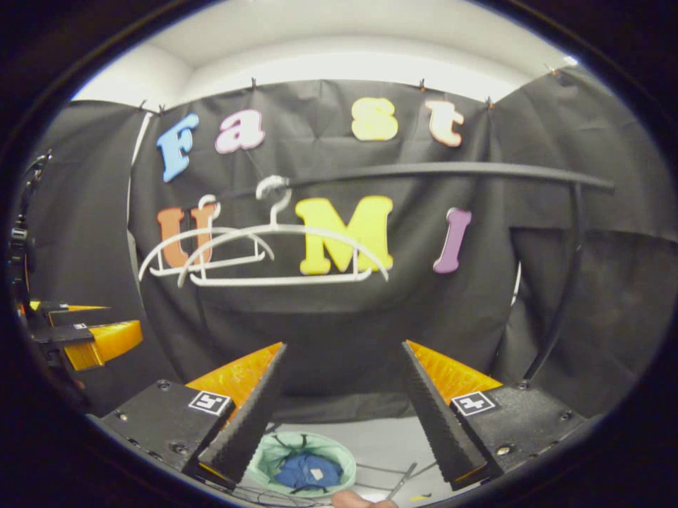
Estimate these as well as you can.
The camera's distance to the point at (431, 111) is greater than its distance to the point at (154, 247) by 104 mm.
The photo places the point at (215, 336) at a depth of 770 mm.
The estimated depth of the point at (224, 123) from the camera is 685 mm.
